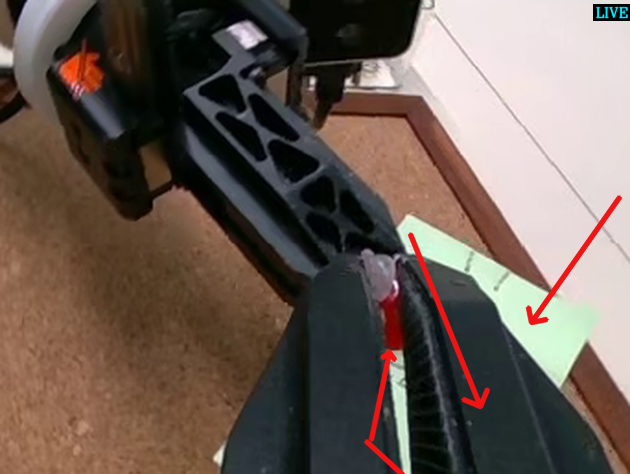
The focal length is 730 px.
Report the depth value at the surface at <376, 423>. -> 0.065 metres
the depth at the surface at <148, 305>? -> 0.251 metres
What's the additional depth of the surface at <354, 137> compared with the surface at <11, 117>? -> 0.054 metres
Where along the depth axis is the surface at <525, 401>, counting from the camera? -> 0.069 metres
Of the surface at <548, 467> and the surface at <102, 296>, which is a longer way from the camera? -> the surface at <102, 296>
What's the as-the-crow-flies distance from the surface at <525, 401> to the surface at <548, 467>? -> 0.008 metres
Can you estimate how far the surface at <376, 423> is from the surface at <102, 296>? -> 0.200 metres
